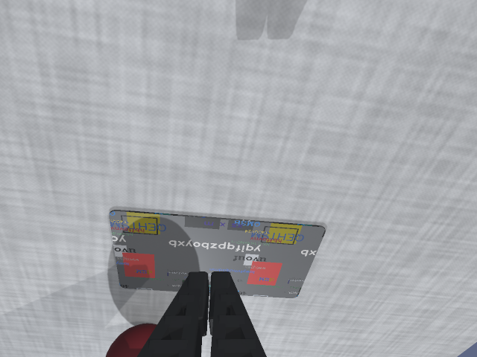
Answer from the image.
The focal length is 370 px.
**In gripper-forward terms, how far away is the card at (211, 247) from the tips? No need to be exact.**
3 cm

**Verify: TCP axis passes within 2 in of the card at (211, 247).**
yes

